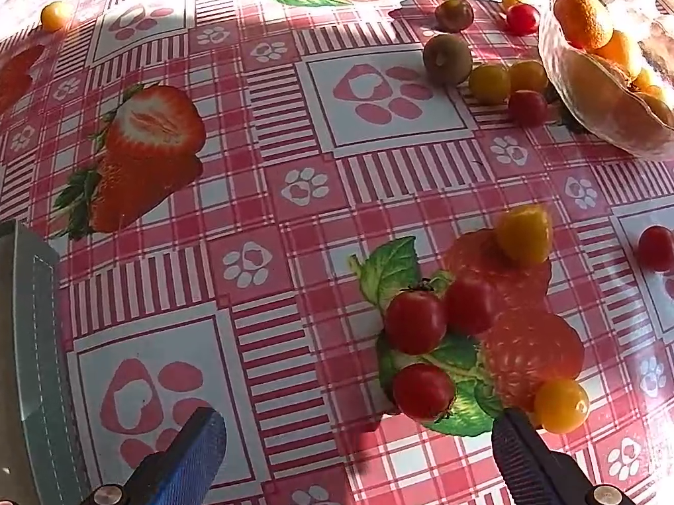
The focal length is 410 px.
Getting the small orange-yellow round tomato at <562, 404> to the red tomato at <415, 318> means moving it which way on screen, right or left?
left
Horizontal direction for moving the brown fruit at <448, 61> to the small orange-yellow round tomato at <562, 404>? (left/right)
right
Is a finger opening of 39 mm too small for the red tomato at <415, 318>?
no
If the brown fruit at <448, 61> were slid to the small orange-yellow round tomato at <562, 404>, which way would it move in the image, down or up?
down
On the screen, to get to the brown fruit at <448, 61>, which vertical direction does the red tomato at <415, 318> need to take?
up
